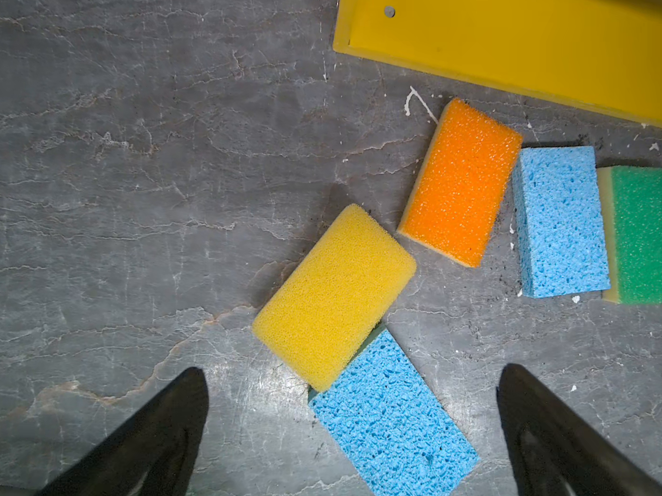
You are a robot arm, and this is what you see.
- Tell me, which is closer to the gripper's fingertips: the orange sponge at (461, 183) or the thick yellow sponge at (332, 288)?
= thick yellow sponge
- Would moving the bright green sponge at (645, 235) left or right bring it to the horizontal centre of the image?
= left
